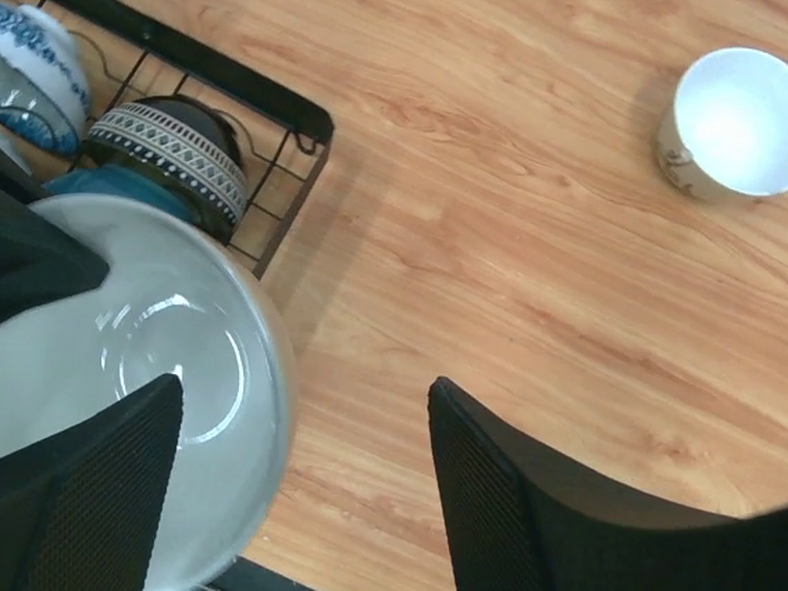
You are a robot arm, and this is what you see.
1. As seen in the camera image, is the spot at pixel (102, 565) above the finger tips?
No.
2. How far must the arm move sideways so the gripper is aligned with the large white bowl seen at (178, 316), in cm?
For the large white bowl seen at (178, 316): 4.6 cm to the left.
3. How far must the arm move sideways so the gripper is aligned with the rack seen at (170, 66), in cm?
For the rack seen at (170, 66): 11.6 cm to the left.
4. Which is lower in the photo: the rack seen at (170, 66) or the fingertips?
The fingertips are lower in the photo.
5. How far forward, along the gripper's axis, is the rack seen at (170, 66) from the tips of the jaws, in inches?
Approximately 14.1 in.
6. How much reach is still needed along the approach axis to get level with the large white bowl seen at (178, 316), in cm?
5.3 cm ahead.
